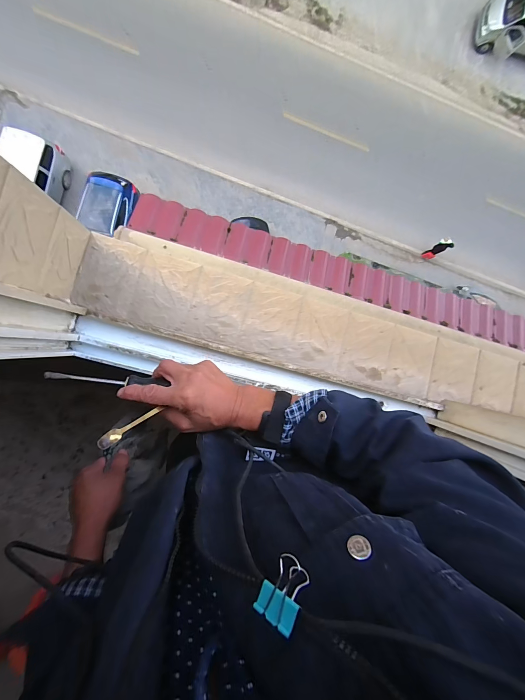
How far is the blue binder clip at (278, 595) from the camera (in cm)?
18.6
